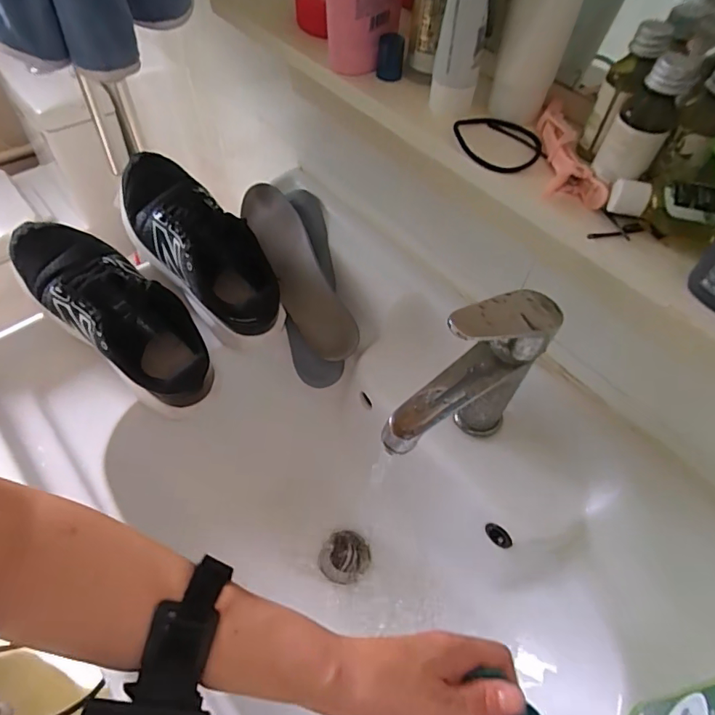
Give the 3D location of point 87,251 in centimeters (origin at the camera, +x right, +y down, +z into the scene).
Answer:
(-29.9, -11.7, 53.7)

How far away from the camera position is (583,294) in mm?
450

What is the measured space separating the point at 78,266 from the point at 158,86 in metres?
0.85

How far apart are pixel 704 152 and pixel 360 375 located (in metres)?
0.40

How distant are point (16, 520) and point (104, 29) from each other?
1.305 ft

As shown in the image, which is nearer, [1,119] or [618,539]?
[618,539]

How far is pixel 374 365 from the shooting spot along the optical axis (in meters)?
0.58

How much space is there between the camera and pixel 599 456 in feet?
1.68

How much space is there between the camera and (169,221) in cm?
55.5

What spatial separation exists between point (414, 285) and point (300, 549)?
347mm

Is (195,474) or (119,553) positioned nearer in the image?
(119,553)

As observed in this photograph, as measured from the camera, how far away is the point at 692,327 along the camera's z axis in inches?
16.66

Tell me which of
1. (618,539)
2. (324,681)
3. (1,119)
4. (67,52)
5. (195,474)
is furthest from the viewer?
(1,119)

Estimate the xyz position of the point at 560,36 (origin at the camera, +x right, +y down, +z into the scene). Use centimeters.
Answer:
(13.0, -20.5, 31.0)

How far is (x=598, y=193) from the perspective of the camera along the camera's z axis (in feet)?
0.95

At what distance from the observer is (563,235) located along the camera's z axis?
0.29m

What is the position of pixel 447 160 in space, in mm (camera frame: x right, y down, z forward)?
(62, -135, 331)

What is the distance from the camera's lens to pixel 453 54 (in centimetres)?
31.4

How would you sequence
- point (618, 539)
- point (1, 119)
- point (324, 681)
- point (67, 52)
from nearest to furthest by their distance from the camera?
point (324, 681), point (67, 52), point (618, 539), point (1, 119)

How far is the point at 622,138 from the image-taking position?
27.1 centimetres

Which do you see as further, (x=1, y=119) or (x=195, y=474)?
(x=1, y=119)

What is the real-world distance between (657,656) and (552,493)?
167mm

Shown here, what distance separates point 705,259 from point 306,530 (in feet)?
1.62
